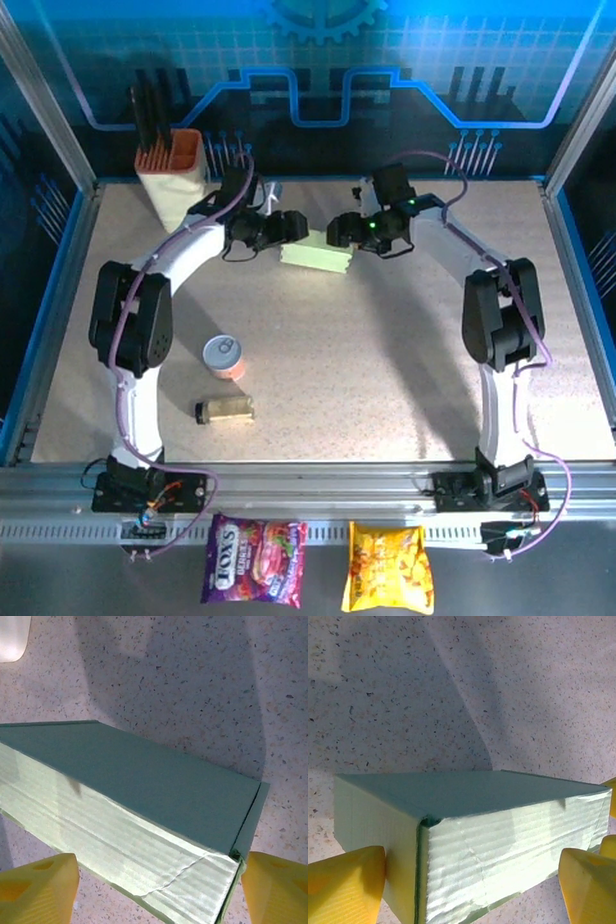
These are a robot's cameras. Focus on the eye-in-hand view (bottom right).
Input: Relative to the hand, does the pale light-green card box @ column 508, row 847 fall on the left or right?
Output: Right.
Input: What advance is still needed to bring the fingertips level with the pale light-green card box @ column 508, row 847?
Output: About 8mm, forward only.
